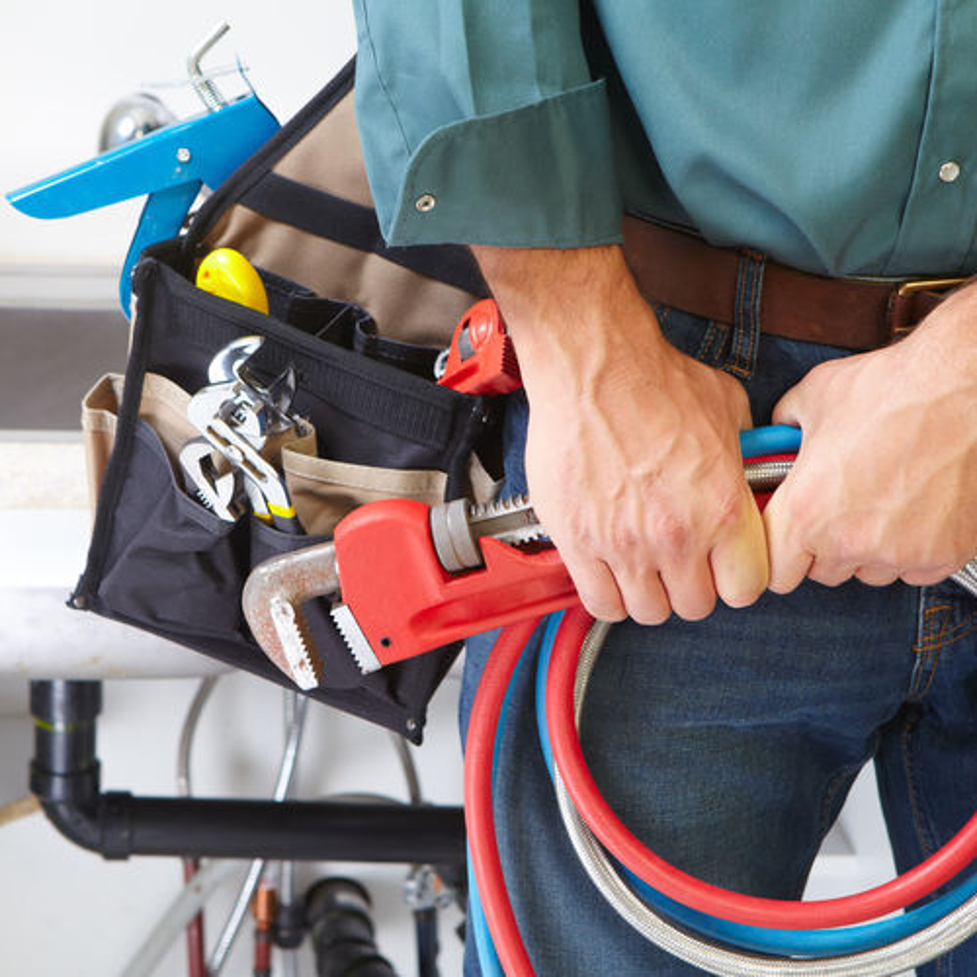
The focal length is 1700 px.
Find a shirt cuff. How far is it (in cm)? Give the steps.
Location: (514, 178)
Edges: (389, 215), (612, 155)
Apparent size = √((612 - 389)² + (215 - 155)²) = 231 px
Physical size ≈ 11.6 cm
Depth = focal length · physical size / apparent size = 1700 · 11.6 / 231 = 85.4 cm
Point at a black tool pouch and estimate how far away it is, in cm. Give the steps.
Location: (342, 393)
Edges: (231, 663), (348, 71)
Apparent size = √((348 - 231)² + (663 - 71)²) = 603 px
Physical size ≈ 37.3 cm
Depth = focal length · physical size / apparent size = 1700 · 37.3 / 603 = 105.2 cm
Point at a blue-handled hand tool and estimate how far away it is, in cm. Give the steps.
Location: (155, 174)
Edges: (30, 215), (276, 122)
Apparent size = √((276 - 30)² + (215 - 122)²) = 263 px
Physical size ≈ 16.7 cm
Depth = focal length · physical size / apparent size = 1700 · 16.7 / 263 = 107.9 cm
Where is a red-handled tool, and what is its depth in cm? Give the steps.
Location: (407, 581)
Edges: (247, 616), (555, 553)
Apparent size = √((555 - 247)² + (616 - 553)²) = 314 px
Physical size ≈ 17.6 cm
Depth = focal length · physical size / apparent size = 1700 · 17.6 / 314 = 95.3 cm
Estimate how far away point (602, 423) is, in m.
0.866
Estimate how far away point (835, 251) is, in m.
0.880
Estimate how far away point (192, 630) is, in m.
1.098
